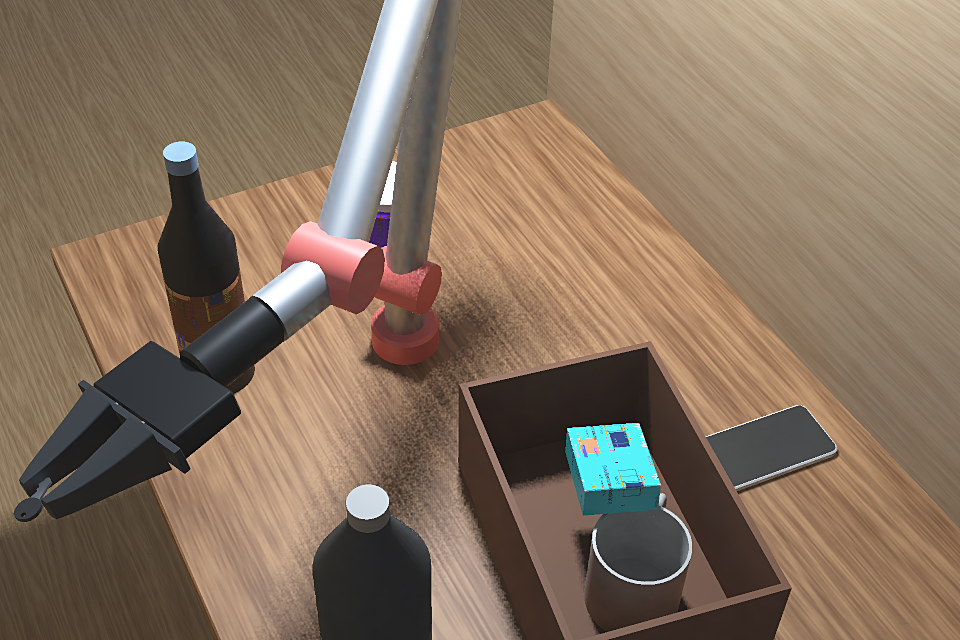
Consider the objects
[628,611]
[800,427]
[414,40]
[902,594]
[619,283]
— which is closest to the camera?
[414,40]

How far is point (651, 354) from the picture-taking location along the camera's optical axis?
4.132ft

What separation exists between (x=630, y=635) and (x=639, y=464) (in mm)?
174

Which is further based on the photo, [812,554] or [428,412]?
[428,412]

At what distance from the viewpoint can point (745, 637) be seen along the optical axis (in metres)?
1.110

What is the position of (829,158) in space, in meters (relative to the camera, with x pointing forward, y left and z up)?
(1.261, -0.346, 0.160)

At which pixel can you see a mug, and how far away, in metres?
(637, 558), 1.222 metres

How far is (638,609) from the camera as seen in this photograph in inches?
44.49

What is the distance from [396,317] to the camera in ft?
4.500

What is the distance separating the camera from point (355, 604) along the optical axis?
2.996 ft

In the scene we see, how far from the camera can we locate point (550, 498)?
1277 mm

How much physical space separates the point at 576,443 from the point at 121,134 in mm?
1798

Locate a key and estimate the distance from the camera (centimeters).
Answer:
(32, 503), 88.2 centimeters

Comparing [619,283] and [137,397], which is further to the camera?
[619,283]

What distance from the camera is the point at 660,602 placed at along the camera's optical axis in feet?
3.699

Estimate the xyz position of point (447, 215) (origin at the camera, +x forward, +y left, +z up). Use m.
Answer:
(1.584, 0.040, 0.130)

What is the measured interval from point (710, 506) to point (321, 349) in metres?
0.474

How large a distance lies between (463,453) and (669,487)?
211 millimetres

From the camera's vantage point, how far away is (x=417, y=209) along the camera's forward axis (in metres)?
1.293
